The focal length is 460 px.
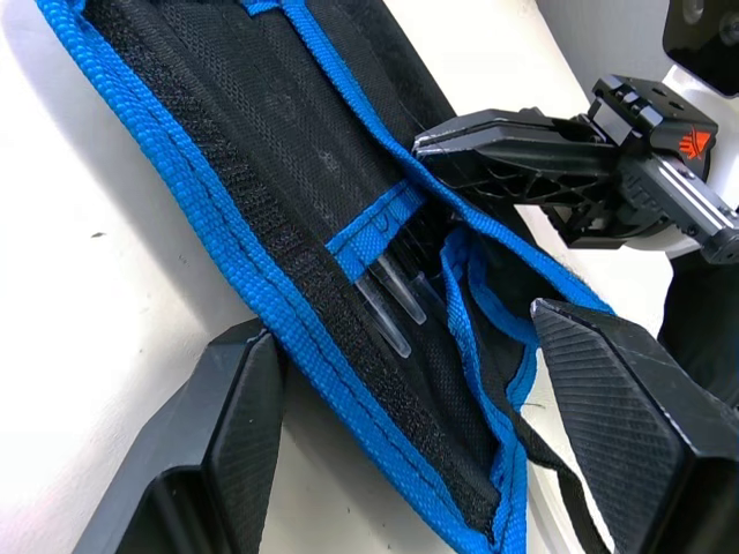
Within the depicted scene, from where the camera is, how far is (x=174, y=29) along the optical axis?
0.335ft

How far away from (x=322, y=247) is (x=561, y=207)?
4.44 inches

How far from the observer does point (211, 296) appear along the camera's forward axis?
9.7cm

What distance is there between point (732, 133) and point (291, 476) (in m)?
0.200

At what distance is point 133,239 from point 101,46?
0.124 ft

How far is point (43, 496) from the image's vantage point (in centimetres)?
6.9

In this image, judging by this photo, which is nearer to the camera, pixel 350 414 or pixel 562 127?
pixel 350 414

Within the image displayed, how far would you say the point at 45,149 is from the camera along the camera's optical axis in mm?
87

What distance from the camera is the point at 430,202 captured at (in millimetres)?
161

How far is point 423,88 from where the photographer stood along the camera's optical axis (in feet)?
0.586

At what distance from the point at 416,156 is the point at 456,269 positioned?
0.135 feet

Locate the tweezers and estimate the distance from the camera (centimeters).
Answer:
[383, 315], 12.1 centimeters

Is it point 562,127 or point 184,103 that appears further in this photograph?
point 562,127

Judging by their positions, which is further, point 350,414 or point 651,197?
point 651,197

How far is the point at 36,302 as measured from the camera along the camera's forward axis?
78mm

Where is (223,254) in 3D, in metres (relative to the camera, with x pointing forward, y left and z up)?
(0.090, 0.029, 0.004)

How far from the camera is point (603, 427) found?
74 mm

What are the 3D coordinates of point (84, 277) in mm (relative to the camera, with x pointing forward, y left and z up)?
(85, 53, -1)
